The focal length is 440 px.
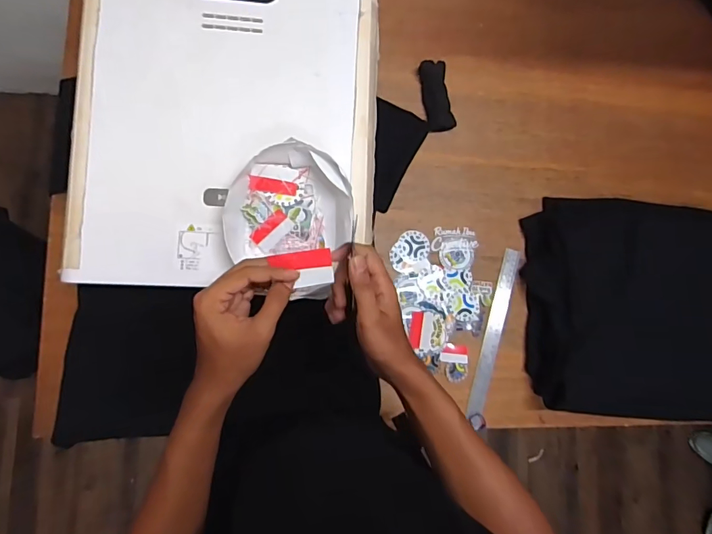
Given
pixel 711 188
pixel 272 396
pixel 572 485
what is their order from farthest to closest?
1. pixel 572 485
2. pixel 711 188
3. pixel 272 396

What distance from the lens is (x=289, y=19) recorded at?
0.61m

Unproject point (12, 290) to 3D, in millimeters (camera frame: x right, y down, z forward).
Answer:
(-817, 56, 1016)

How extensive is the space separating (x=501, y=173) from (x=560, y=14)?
357 millimetres

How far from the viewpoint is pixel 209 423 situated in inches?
15.59

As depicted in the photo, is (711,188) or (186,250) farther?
(711,188)

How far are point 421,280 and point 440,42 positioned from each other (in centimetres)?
46.9

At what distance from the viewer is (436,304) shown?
778 mm

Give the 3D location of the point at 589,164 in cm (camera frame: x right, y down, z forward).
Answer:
(44.2, -19.5, 84.3)

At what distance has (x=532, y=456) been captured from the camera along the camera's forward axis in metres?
1.60

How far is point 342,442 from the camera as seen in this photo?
0.55 m

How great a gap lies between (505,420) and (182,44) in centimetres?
78.8

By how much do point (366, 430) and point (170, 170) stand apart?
0.42 m

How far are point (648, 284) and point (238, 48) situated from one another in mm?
1250

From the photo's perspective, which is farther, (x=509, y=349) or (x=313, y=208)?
(x=509, y=349)

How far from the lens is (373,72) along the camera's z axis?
63.7 cm

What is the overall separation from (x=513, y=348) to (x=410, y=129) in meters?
0.44

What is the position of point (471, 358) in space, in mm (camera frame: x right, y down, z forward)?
(204, 162, 785)

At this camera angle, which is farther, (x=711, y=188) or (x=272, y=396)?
(x=711, y=188)

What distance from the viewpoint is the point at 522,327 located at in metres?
0.80

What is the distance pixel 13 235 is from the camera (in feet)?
3.28

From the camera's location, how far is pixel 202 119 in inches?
23.54

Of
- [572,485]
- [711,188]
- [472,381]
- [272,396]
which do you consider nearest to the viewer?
[272,396]
